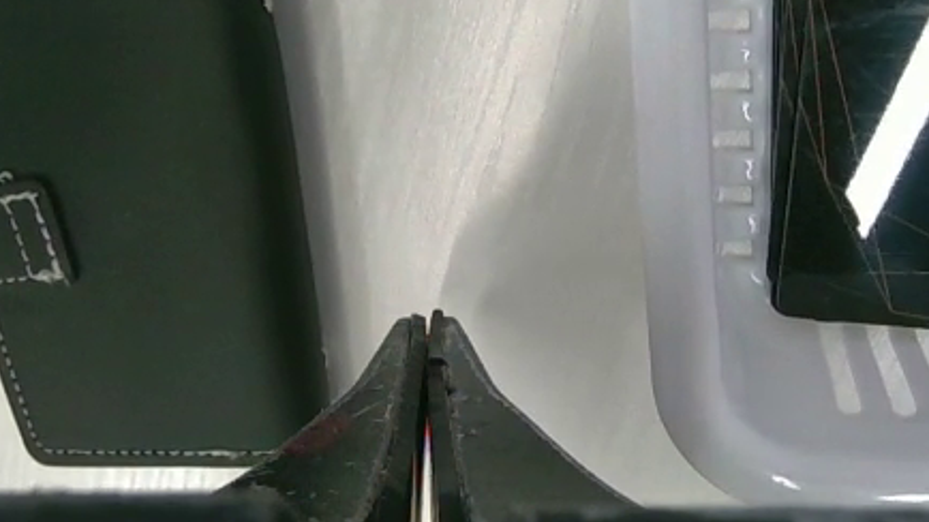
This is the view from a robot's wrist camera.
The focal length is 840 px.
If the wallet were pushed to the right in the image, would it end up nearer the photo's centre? yes
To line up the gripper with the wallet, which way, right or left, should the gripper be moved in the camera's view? left
